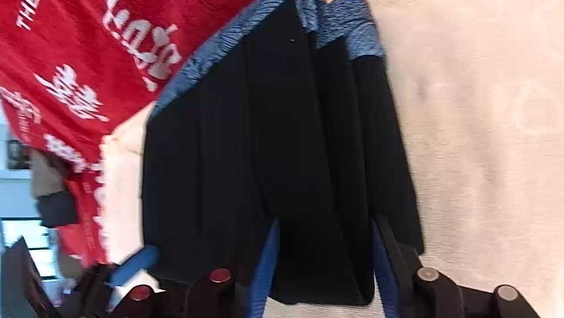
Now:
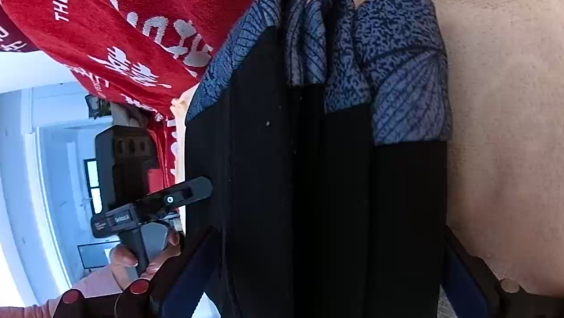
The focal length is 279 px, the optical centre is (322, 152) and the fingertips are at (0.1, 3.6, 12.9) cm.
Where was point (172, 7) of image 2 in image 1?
[159, 14]
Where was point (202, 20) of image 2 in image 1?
[190, 24]
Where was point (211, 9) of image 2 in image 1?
[203, 13]
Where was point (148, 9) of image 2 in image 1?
[139, 11]
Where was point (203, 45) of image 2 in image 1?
[170, 56]
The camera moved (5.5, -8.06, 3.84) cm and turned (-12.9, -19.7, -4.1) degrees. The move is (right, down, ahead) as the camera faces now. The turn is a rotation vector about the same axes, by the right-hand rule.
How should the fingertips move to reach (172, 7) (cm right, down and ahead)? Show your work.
In image 1: (159, 14)
Lens distortion: too large to triangulate
Depth ~ 19.6 cm
Right of the camera ~ -13.3 cm
Down from the camera ~ -12.8 cm
Offset = (right, down, depth) - fingertips = (-13.3, -12.8, 19.6) - (0.1, 3.6, 12.9) = (-13.4, -16.4, 6.7) cm
Between the fingers? no
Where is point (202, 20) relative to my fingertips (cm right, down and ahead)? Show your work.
In image 1: (190, 24)
Lens distortion: too large to triangulate
Depth ~ 20.4 cm
Right of the camera ~ -10.3 cm
Down from the camera ~ -11.3 cm
Offset = (right, down, depth) - fingertips = (-10.3, -11.3, 20.4) - (0.1, 3.6, 12.9) = (-10.4, -14.9, 7.5) cm
Between the fingers? no
